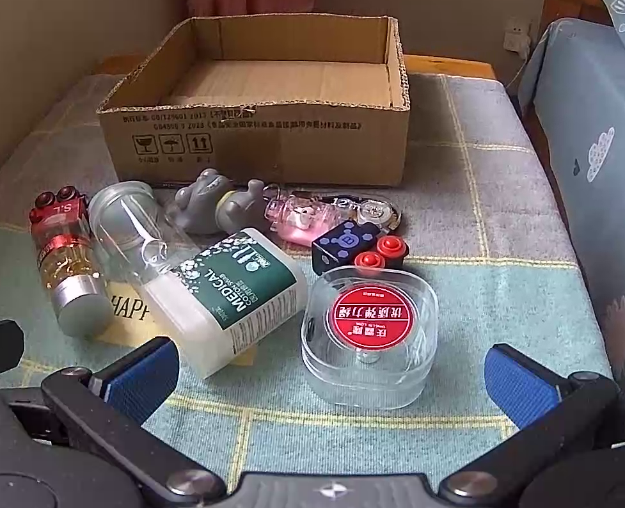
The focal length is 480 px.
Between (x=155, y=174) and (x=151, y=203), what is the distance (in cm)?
7.5

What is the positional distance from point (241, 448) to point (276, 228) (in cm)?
16.2

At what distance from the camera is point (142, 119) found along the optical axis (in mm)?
354

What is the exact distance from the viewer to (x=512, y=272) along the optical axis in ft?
1.076

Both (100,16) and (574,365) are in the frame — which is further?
(100,16)

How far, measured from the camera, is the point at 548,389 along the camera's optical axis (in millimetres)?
92

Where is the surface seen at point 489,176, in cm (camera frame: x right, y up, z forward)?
(16.1, 7.0, 40.8)

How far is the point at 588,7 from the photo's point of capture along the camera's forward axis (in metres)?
1.073

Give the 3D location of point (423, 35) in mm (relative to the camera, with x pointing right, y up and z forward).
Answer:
(363, 726, 1436)

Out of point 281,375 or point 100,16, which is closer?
point 281,375

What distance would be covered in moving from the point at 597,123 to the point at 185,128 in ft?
2.881

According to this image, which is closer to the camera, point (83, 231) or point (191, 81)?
point (83, 231)

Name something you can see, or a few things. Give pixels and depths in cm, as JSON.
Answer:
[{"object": "cardboard box", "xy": [247, 125], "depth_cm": 35.5}]

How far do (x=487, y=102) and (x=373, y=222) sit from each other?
0.269 meters

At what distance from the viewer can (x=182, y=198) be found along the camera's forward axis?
0.340m

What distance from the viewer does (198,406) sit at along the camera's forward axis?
0.863 ft

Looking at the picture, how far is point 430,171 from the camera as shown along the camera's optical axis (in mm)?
413

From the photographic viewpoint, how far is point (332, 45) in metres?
0.541
